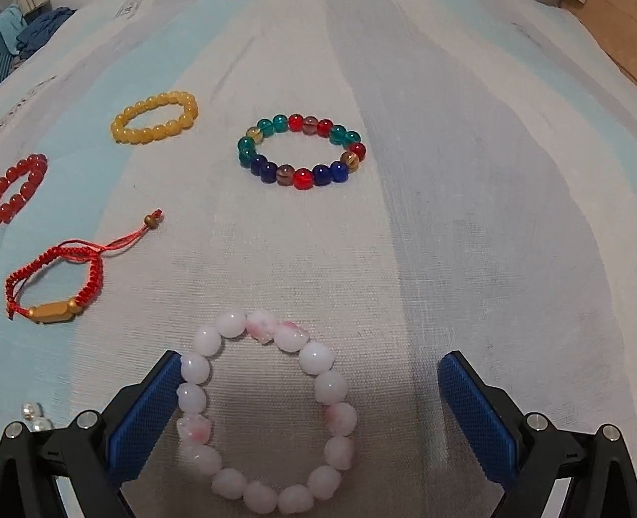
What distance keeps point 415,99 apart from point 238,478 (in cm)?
25.0

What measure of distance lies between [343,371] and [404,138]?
5.49 inches

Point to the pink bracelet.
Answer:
[268,414]

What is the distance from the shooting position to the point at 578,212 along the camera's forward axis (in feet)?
0.505

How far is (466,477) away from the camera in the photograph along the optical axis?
0.278ft

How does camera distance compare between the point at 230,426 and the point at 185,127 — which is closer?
the point at 230,426

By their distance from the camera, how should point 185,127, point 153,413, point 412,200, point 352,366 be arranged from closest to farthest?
point 153,413
point 352,366
point 412,200
point 185,127

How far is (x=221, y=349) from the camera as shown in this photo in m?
0.110

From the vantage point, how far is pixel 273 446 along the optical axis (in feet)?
0.305

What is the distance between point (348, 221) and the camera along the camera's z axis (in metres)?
0.141

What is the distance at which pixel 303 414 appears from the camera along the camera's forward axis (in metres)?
0.099

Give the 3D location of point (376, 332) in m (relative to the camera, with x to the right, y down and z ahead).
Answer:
(0.022, 0.028, 0.115)

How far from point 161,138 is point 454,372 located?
0.676ft

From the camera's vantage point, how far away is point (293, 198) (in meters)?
0.148

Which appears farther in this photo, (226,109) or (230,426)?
(226,109)

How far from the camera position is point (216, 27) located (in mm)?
329

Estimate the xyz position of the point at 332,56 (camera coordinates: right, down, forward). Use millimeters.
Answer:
(14, -192, 248)

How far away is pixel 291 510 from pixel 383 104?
232 millimetres
